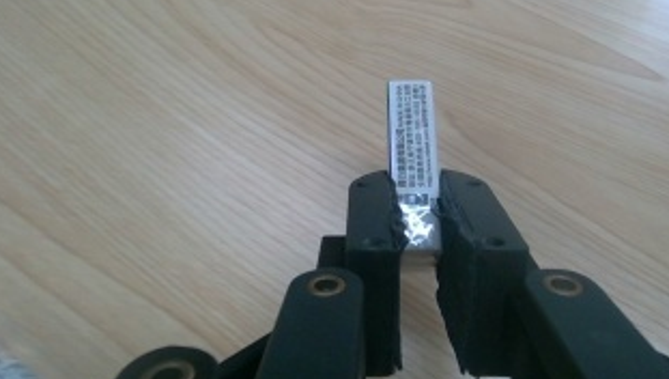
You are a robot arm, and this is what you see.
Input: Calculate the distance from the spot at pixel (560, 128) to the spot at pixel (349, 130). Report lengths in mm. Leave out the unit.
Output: 68
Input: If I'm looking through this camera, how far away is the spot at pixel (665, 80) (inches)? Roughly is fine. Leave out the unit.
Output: 6
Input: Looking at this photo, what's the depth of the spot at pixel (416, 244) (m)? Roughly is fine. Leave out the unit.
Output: 0.09
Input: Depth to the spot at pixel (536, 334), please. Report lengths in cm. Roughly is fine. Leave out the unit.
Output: 6
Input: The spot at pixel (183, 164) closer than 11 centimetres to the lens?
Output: No
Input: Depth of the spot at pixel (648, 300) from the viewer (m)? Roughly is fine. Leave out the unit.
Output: 0.12
